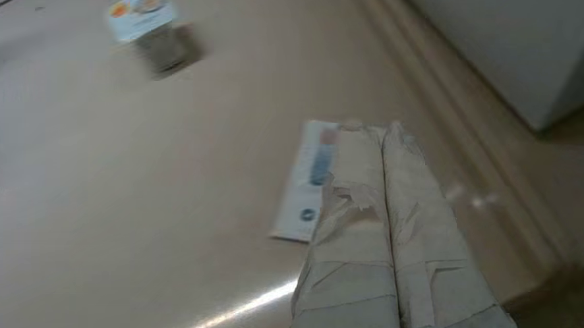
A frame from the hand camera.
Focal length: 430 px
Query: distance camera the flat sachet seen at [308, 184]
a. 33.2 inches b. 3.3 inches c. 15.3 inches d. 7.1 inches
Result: c
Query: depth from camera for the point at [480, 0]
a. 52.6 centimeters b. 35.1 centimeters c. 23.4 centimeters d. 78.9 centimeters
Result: b
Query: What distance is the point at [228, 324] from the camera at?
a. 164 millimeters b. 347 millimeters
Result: b
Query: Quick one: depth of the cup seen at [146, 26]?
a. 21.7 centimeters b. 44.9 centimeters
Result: b
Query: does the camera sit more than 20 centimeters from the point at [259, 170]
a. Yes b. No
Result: a
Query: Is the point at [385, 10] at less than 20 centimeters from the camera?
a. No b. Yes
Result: a
